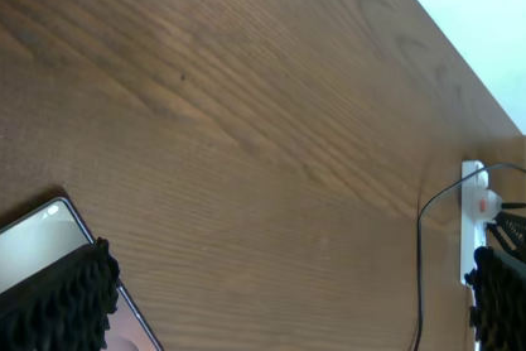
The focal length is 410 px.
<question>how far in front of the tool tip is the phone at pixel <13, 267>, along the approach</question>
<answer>8.7 cm</answer>
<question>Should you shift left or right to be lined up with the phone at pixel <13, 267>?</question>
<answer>Left</answer>
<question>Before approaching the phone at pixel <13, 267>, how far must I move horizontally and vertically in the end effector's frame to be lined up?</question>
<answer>Left by 15.2 cm, down by 8.8 cm</answer>
